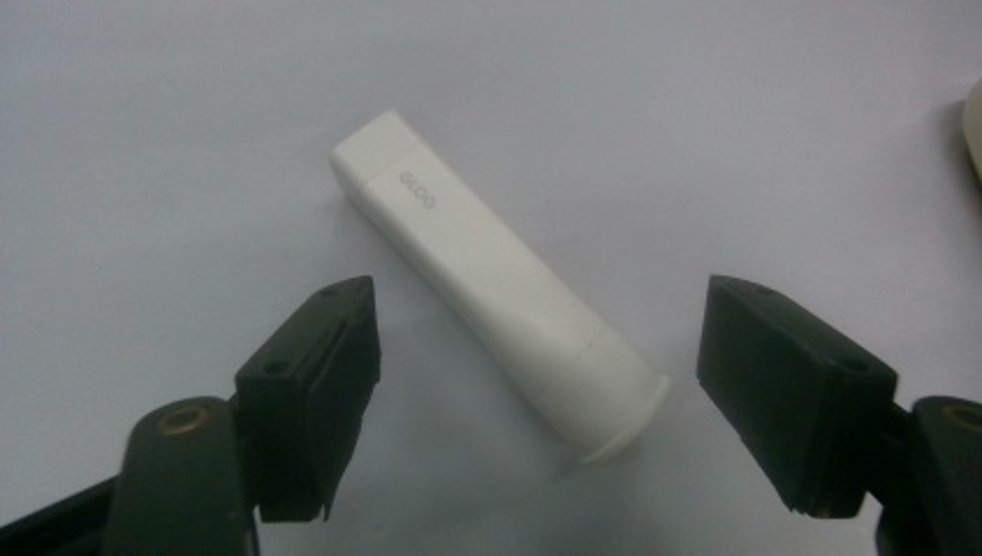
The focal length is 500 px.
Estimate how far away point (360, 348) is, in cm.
8.4
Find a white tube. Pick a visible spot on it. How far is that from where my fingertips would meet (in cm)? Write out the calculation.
Where the fingertips would meet: at (537, 307), depth ≈ 11.2 cm
White tube: at (494, 272), depth ≈ 10.3 cm
Ahead = object depth − fingertip depth = 10.3 − 11.2 = -0.9 cm
Right of the fingertips ≈ -1.0 cm
Down from the fingertips ≈ -0.8 cm
Straight-line distance = √(ahead² + right² + down²) = √((-0.9)² + (-1.0)² + (-0.8)²) = 1.6 cm
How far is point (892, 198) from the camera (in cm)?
14.5
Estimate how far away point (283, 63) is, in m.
0.137
